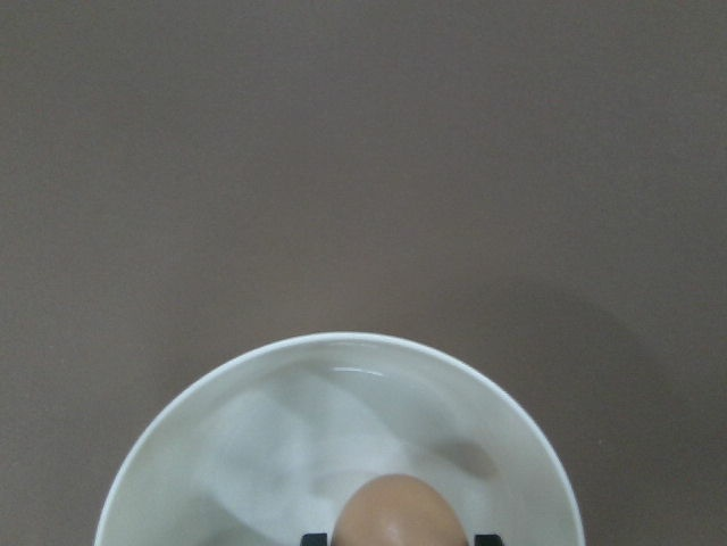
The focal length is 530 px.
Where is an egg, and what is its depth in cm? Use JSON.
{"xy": [398, 511], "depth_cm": 15.4}
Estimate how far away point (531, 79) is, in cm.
18.1
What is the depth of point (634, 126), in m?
0.183
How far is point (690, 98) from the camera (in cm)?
18.3
